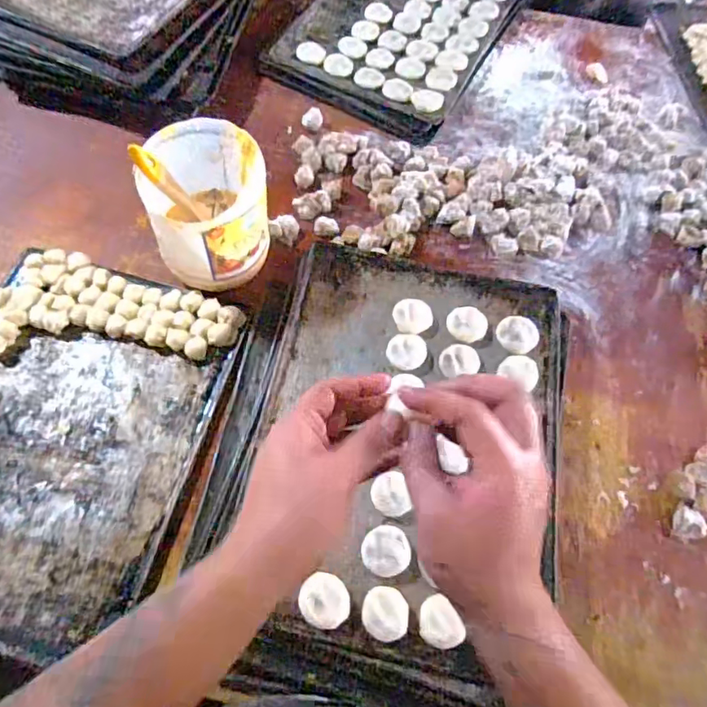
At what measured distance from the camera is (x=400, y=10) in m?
0.98

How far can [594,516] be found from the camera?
640 mm

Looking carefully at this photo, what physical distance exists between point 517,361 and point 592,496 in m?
0.18

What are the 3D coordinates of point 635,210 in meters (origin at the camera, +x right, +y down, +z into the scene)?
(0.438, -0.224, 0.850)

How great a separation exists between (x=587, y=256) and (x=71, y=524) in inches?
30.13

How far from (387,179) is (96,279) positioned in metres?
0.45

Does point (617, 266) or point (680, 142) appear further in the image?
point (680, 142)

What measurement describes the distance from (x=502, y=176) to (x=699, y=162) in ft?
1.13

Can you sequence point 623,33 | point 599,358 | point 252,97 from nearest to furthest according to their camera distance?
point 599,358 < point 252,97 < point 623,33

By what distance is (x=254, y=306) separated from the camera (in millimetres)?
679

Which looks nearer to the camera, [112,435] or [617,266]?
[112,435]

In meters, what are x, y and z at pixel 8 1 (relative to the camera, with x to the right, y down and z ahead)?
(-0.549, -0.561, 0.788)

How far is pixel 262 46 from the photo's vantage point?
89.6 centimetres

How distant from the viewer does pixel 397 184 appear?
2.566 feet

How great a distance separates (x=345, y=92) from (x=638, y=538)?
782mm

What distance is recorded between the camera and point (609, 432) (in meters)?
0.69

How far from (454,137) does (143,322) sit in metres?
0.58

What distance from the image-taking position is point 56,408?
62.2 centimetres

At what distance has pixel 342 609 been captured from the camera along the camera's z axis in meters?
0.51

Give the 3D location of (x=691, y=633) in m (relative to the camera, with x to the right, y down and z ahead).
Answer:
(0.355, 0.295, 0.597)

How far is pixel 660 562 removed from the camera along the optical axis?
62.0 cm

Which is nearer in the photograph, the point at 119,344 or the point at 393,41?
the point at 119,344

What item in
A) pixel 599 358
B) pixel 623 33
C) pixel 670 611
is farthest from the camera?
pixel 623 33
